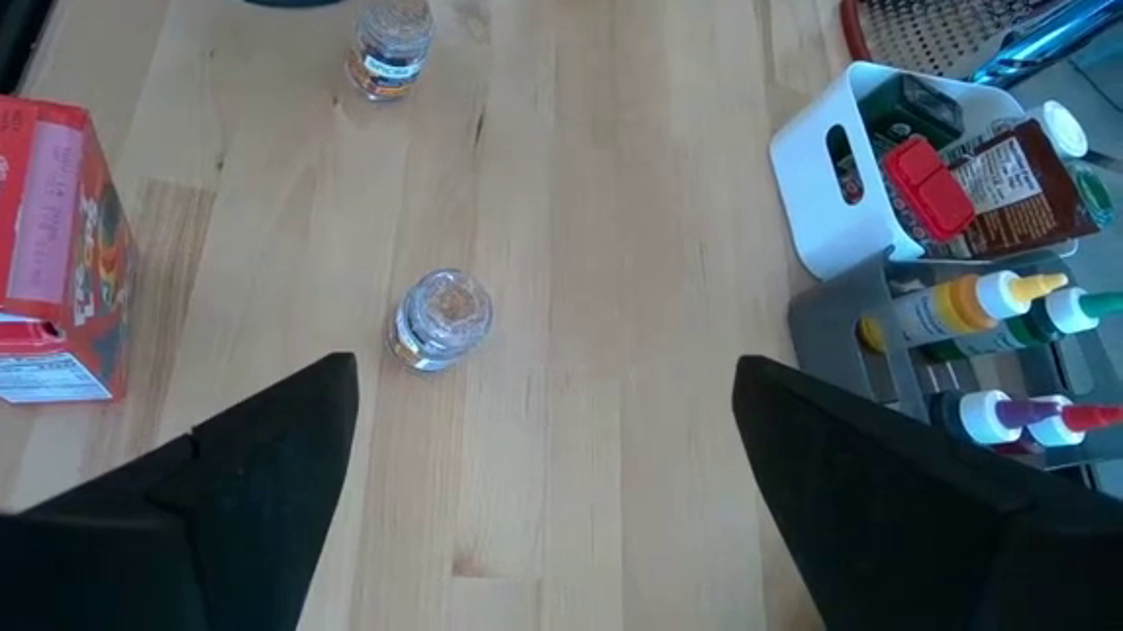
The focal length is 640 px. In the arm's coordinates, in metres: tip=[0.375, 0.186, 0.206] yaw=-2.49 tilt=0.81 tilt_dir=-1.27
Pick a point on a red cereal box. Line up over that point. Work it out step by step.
Red cereal box: at (6, 298)
Going straight down, the gripper lands at: (358, 479)
Error right in the image: about -0.115 m
Error up in the image: about 0.032 m
Image right, in the arm's axes = (cos(yaw), sin(yaw)) = (cos(-2.49), sin(-2.49)) = (-0.795, -0.606)
Image up, in the arm's axes = (-sin(yaw), cos(yaw)) = (0.606, -0.795)
Move = error right * image right + error up * image up = -0.115 * (-0.795, -0.606) + 0.032 * (0.606, -0.795) = (0.111, 0.044) m
Goal = tip + move = (0.375, 0.186) + (0.111, 0.044) = (0.486, 0.230) m
Distance to move = sqrt(0.111^2 + 0.044^2) = 0.119 m
Lined up before moving (within 0.02 m)? 0.119 >= 0.02, so no
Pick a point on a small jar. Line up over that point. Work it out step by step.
Small jar: at (389, 51)
Going straight down, the gripper lands at: (358, 479)
Error right in the image: about -0.009 m (measured parallel to the ground, though from here the point appears right of the landing spot)
Error up in the image: about 0.213 m
Image right, in the arm's axes = (cos(yaw), sin(yaw)) = (cos(-2.49), sin(-2.49)) = (-0.795, -0.606)
Image up, in the arm's axes = (-sin(yaw), cos(yaw)) = (0.606, -0.795)
Move = error right * image right + error up * image up = -0.009 * (-0.795, -0.606) + 0.213 * (0.606, -0.795) = (0.136, -0.164) m
Goal = tip + move = (0.375, 0.186) + (0.136, -0.164) = (0.511, 0.022) m
Distance to move = sqrt(0.136^2 + (-0.164)^2) = 0.213 m
Lined up before moving (within 0.02 m)? 0.213 >= 0.02, so no
